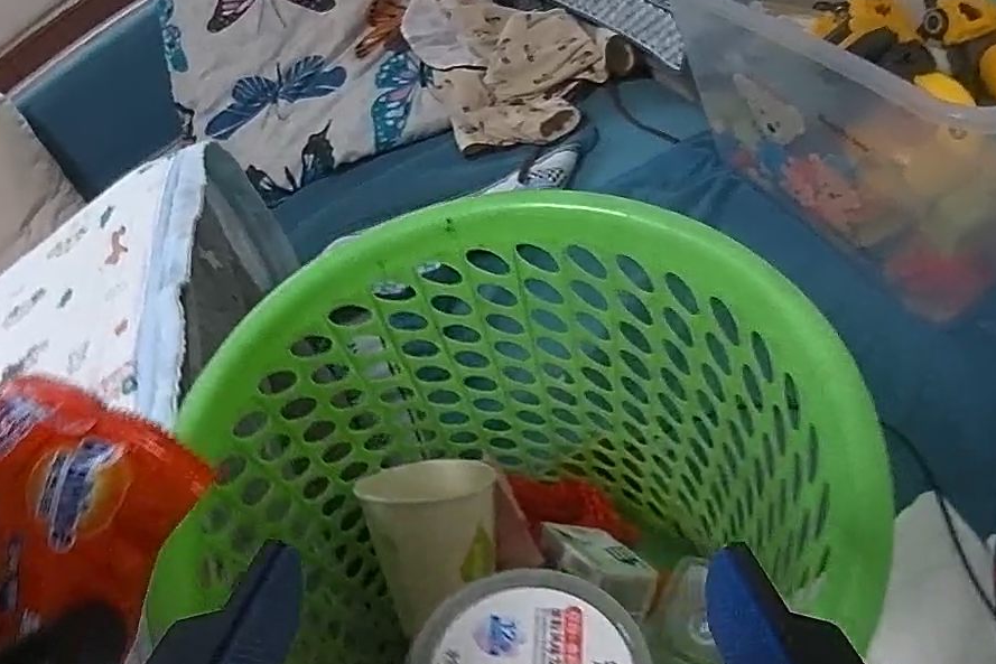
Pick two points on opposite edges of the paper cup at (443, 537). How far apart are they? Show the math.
Actual span: about 6.0 cm
Endpoints: (379, 560), (496, 520)
Span in the image = sqrt((496 - 379)^2 + (560 - 520)^2) = 124 px
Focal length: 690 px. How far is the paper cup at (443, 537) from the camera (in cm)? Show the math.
Depth = focal length * actual span / span in the image = 690 * 6.0 / 124 = 33.4 cm
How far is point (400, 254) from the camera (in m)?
0.310
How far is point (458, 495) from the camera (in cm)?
33.0
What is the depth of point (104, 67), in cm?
101.6
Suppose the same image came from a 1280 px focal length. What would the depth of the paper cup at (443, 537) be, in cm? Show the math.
Depth = focal length * actual span / span in the image = 1280 * 6.0 / 124 = 61.9 cm
